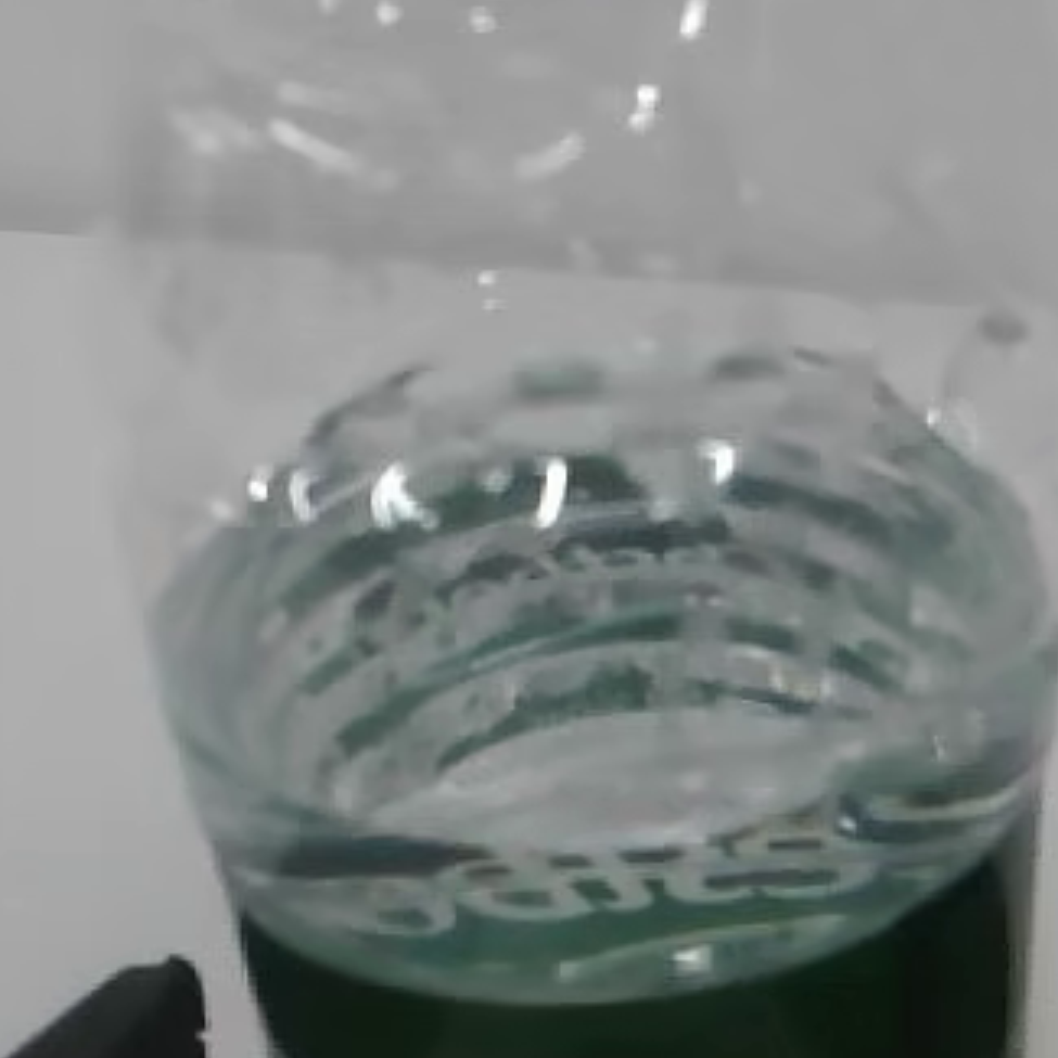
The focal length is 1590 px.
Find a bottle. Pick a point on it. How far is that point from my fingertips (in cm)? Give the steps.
Where the fingertips would meet: at (654, 1011), depth ≈ 12.1 cm
Bottle: at (594, 314), depth ≈ 36.9 cm
Forward = object depth - fingertip depth = 36.9 - 12.1 = 24.8 cm
Right of the fingertips ≈ -1.6 cm
Down from the fingertips ≈ -10.9 cm
Distance = √(forward² + right² + down²) = √(24.8² + (-1.6)² + (-10.9)²) = 27.1 cm
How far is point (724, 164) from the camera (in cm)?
38.1
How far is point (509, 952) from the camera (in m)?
0.09
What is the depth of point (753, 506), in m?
0.30
